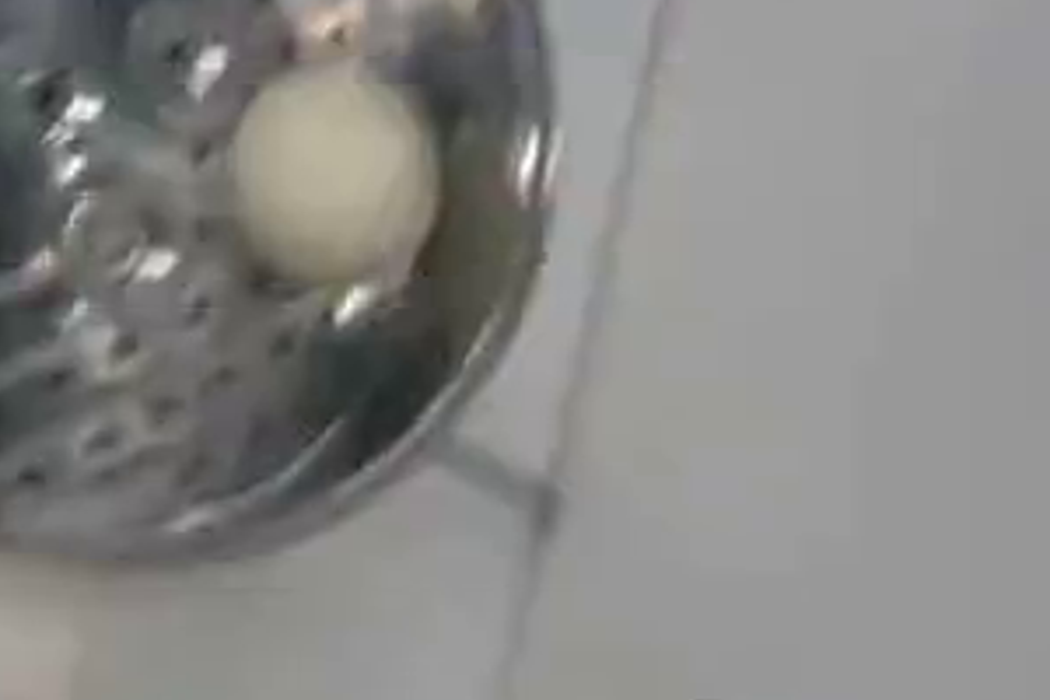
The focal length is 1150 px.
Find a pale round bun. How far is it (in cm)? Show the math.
Pixel: (334, 162)
Endpoints: (315, 69), (357, 278)
Size in the image = √((357 - 315)² + (278 - 69)²) = 213 px
Real size ≈ 7.0 cm
Depth = focal length × real size / size in the image = 1150 × 7.0 / 213 = 37.8 cm
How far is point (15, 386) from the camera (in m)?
0.341
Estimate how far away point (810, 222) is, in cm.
56.1
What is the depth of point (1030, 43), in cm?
49.2
